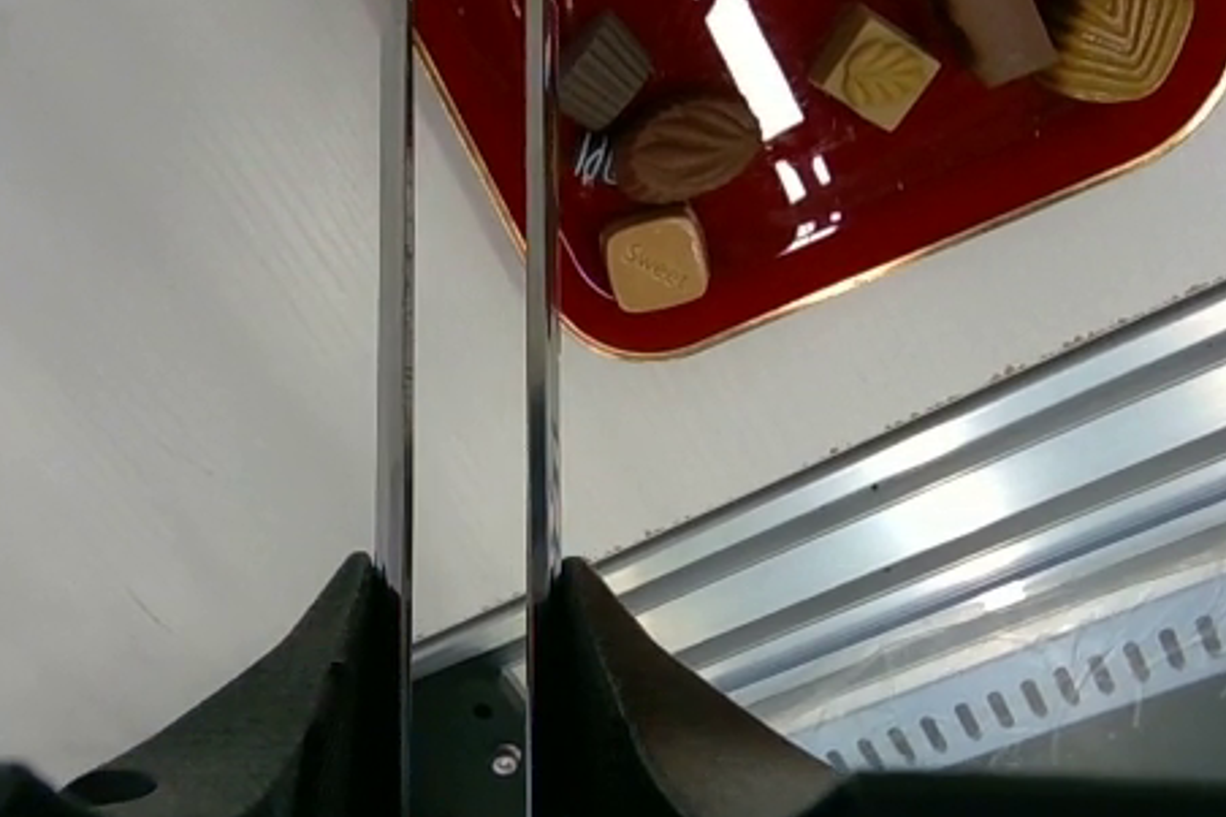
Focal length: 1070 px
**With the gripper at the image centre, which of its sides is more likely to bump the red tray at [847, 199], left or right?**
right

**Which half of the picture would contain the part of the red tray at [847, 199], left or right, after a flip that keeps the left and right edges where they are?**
right

